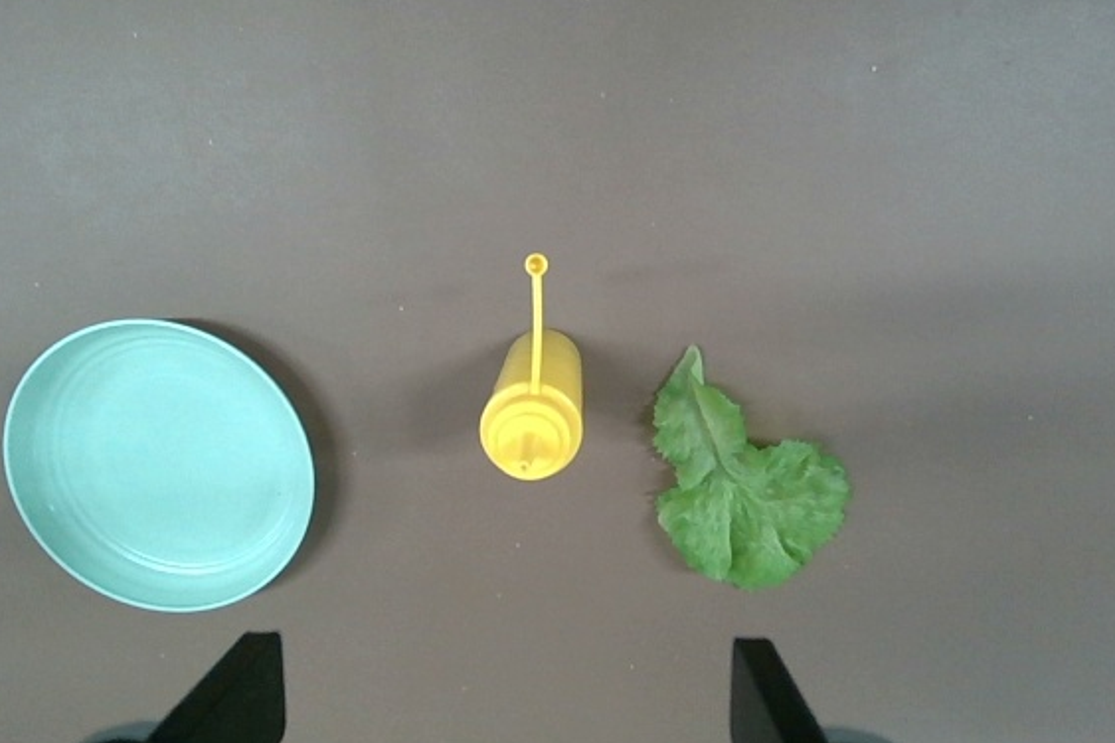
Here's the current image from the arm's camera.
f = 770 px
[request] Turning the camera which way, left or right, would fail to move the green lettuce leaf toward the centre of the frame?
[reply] left
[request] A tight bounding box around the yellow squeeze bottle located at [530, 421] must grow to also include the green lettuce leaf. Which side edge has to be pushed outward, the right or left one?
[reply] right
